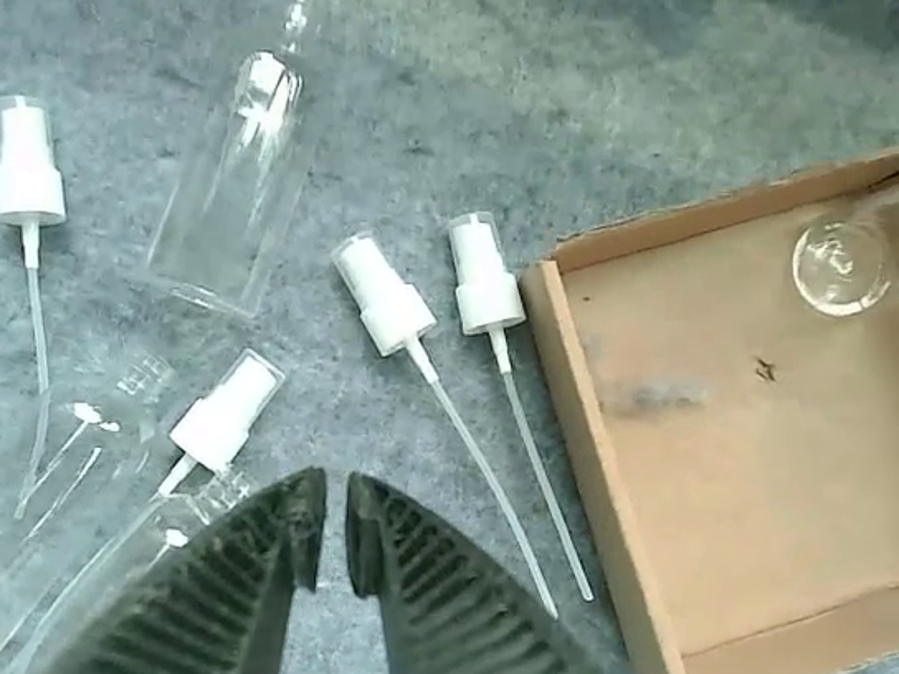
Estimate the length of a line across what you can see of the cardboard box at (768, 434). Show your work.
Actual size ≈ 15.5 cm
Edges: (705, 203), (834, 673)
Size in pixels = √((834 − 705)² + (673 − 203)²) = 487 px
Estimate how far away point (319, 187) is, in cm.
27.6
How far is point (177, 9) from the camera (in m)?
0.28
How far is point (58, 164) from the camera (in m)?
0.27
